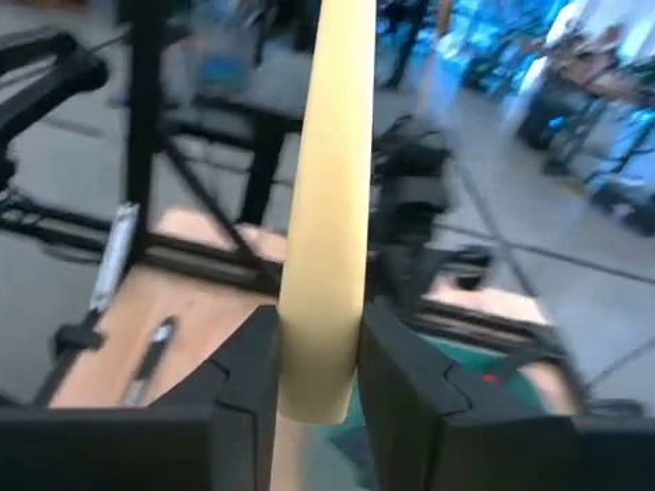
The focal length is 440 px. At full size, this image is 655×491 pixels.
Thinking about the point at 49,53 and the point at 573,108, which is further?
the point at 573,108

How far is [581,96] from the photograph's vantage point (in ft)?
14.391

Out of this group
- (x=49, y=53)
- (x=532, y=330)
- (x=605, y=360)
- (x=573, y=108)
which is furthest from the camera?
(x=573, y=108)

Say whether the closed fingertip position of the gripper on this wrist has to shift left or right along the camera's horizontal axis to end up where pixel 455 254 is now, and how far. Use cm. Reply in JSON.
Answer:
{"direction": "right", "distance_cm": 13.9}

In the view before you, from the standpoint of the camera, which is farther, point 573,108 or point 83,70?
point 573,108

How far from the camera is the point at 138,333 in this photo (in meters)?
0.565

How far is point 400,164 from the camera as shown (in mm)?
490

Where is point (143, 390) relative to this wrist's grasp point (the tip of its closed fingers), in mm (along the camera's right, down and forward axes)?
(-218, 154, 393)

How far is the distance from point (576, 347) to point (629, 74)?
10.217 ft

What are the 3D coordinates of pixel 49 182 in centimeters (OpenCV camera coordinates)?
(-137.9, -31.6, 205.0)

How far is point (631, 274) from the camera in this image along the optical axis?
3050 millimetres

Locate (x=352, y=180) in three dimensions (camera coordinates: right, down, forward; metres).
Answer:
(0.006, -0.015, 0.106)

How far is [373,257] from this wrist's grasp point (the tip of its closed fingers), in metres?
0.368

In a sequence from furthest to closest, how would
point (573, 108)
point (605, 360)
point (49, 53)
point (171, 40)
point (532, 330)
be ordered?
point (573, 108) → point (605, 360) → point (532, 330) → point (49, 53) → point (171, 40)

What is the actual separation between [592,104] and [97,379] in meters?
4.931

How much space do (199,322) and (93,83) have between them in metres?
0.453

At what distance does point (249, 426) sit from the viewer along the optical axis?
0.057 m

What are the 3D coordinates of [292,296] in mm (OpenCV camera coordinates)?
(-8, 12, 99)

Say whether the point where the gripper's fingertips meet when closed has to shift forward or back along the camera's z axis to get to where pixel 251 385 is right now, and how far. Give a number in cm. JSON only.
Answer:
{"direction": "back", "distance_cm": 4.5}

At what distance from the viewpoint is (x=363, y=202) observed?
0.350 ft

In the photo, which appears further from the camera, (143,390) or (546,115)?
(546,115)

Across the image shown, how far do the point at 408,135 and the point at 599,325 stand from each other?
8.053 ft

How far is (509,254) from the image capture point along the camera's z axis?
9.247 feet

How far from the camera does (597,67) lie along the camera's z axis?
4373 millimetres

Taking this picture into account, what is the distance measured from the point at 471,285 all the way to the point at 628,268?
3.169 meters

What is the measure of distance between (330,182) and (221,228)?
0.584 meters

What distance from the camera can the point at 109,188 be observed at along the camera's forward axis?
2146 mm
